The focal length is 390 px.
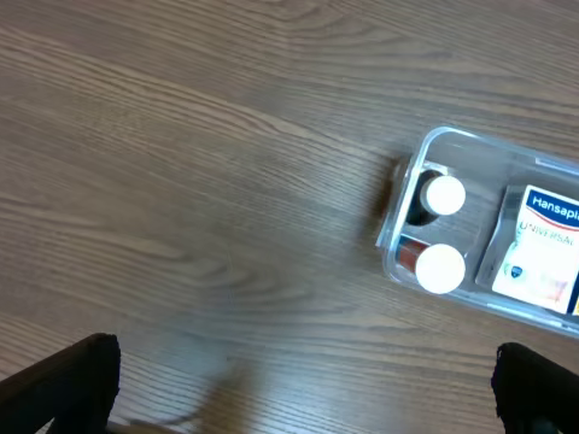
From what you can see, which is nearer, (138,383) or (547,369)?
(547,369)

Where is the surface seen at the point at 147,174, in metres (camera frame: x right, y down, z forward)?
(-0.146, -0.044, 0.410)

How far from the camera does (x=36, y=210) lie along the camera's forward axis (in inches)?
16.26

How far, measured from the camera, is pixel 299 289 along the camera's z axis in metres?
0.409

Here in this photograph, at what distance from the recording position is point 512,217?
14.59 inches

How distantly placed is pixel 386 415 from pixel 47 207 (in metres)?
0.416

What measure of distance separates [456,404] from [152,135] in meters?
0.428

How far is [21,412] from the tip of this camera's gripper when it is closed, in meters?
0.056

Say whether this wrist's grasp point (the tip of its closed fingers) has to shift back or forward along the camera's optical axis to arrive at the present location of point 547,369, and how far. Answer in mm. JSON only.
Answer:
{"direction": "back", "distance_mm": 20}

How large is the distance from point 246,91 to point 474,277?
310 millimetres

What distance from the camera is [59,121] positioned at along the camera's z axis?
41.1cm

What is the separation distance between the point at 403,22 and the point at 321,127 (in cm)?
13.9

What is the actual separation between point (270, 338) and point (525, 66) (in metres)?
0.391

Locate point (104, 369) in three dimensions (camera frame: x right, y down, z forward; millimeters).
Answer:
(-42, 35, 91)

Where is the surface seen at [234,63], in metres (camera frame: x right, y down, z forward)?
(-0.056, -0.158, 0.406)

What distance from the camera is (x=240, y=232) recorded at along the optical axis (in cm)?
40.9

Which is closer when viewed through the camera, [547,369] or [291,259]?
[547,369]

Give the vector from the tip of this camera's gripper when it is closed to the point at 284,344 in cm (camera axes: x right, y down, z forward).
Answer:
(-0.8, 9.9, 31.6)

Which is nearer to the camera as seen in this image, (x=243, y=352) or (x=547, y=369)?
(x=547, y=369)

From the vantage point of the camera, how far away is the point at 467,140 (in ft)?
1.315

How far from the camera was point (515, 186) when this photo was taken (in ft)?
1.288

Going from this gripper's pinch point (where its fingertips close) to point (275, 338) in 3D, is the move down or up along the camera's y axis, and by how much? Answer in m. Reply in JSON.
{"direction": "down", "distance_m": 0.093}

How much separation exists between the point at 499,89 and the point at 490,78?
1.5cm

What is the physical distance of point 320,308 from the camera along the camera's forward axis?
410mm

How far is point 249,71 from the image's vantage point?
0.405m
